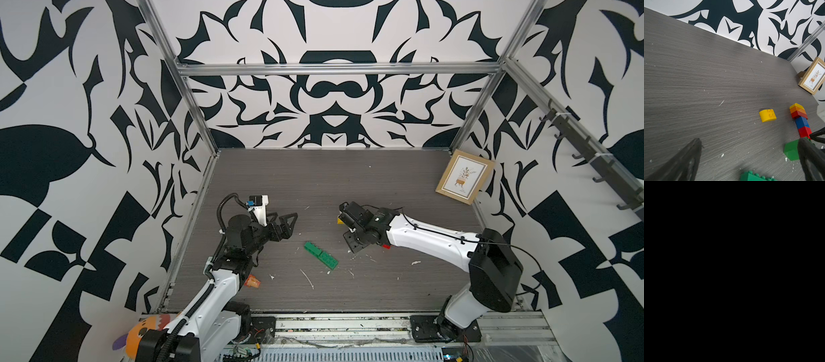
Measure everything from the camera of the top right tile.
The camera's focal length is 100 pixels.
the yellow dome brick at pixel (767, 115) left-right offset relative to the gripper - 63 mm right
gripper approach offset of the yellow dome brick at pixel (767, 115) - 188 mm
